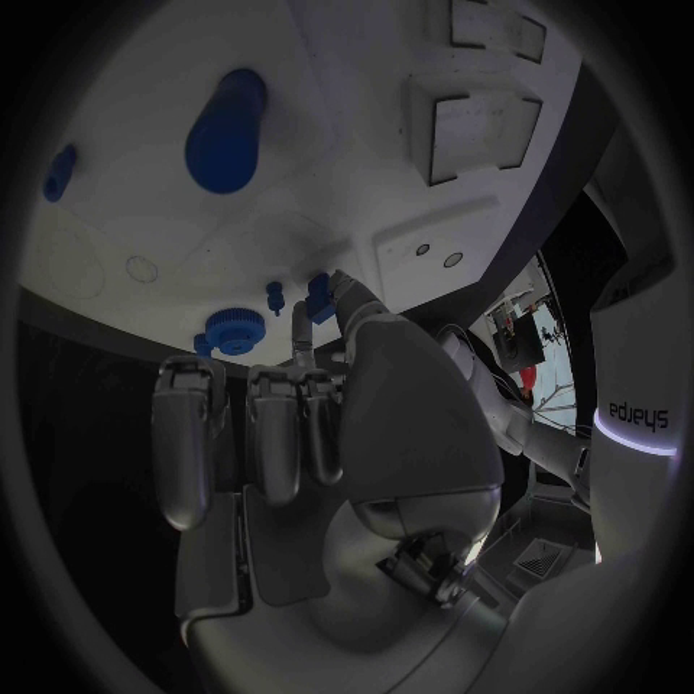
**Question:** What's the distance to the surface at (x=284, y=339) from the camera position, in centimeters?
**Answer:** I'd estimate 24.8 cm.

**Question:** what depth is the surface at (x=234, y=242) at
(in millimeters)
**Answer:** Approximately 103 mm.

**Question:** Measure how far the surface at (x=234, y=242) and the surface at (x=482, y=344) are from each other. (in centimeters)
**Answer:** Looks like 155.8 cm.

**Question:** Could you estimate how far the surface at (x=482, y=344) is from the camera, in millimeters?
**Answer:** Its depth is about 1211 mm.

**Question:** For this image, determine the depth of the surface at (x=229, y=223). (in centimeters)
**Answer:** Approximately 9.0 cm.

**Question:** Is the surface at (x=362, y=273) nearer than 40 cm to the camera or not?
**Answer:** yep

